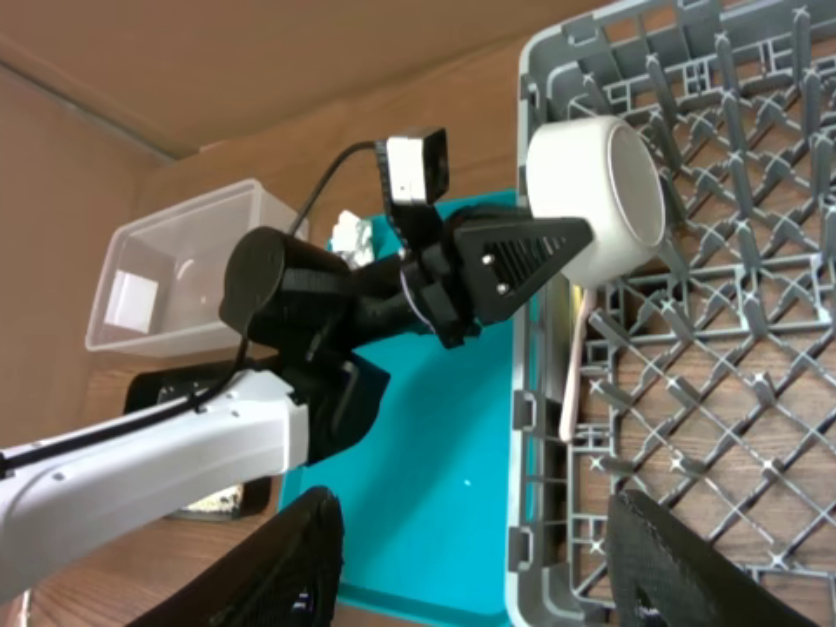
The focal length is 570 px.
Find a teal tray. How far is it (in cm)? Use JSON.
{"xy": [417, 481], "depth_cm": 55.2}
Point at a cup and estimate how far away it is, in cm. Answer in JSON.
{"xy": [591, 166], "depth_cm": 34.0}
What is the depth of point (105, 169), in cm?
99.5
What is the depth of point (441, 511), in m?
0.53
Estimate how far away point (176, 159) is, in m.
1.04
